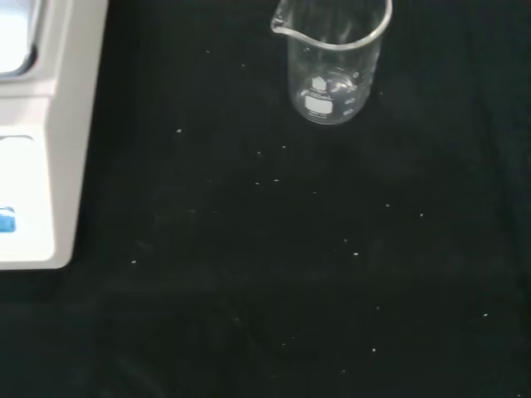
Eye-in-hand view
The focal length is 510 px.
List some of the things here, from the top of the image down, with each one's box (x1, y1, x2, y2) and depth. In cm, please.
1. clear glass beaker: [271, 0, 392, 124], 25.6 cm
2. white digital scale: [0, 0, 107, 269], 28.0 cm

